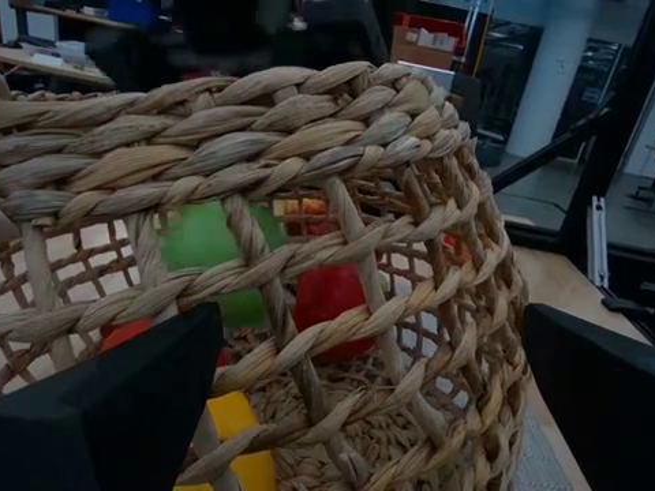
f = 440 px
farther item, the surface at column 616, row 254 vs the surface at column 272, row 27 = surface at column 616, row 254
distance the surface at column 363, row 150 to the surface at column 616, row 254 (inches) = 31.9
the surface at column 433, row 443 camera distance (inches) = 4.1
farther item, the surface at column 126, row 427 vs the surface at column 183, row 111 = surface at column 183, row 111
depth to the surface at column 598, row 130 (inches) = 25.4
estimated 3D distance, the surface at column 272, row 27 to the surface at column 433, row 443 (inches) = 9.4
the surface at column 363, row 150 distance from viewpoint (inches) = 4.1
